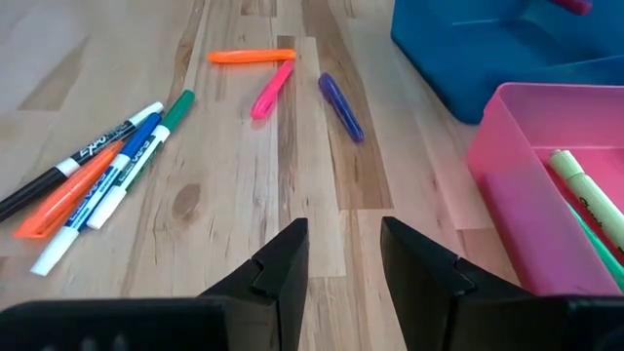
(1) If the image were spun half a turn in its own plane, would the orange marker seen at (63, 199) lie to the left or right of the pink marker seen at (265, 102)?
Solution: right
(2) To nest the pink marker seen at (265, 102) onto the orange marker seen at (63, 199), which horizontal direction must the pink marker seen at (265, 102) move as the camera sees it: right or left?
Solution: left
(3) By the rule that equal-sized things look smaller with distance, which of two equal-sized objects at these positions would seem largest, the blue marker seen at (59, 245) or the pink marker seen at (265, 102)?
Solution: the blue marker
